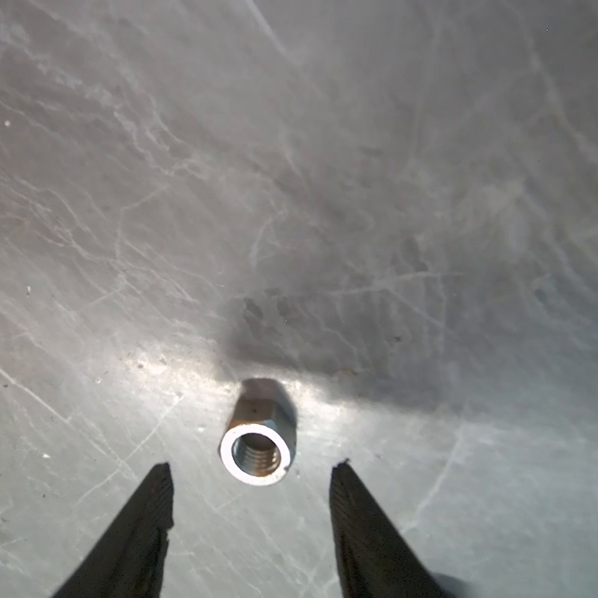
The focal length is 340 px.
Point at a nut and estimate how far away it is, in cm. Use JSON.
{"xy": [256, 449], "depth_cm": 11.9}
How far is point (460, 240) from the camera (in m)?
0.097
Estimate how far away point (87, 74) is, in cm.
10.2
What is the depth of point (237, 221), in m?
0.106
